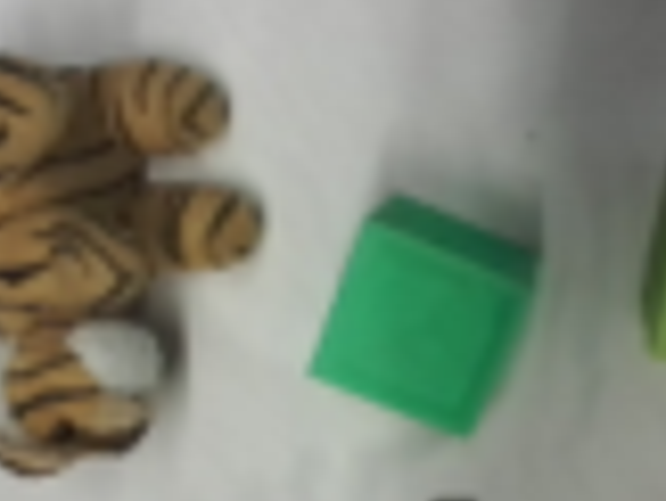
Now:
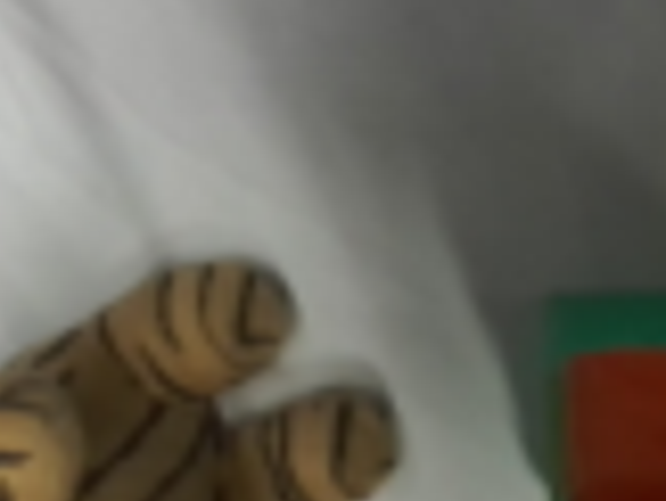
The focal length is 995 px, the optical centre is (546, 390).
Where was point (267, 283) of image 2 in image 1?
[217, 98]
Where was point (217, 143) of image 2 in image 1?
out of view
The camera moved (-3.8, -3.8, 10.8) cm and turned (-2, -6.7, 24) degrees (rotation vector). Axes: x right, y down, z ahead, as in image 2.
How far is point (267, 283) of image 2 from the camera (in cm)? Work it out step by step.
In image 1: (217, 98)
Lens distortion: small
With the camera's turn undone = (217, 98) rotated by (2, 6.7, -24) degrees = (243, 204)
Parallax in y = 204 - 283 = -79 px
Pixels from centre = 204 - 390 = -186 px
Depth = (focal length * move down - pixels from centre * move ahead) / parallax = (995 * (-3.8) - (-186) * 10.8) / (-79) = (-3781 - (-2008.8)) / (-79) = -1772.2 / (-79) = 22.4 cm
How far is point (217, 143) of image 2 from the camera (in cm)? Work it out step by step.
In image 1: out of view, so can't triangulate
Estimated depth ~ 22.5 cm
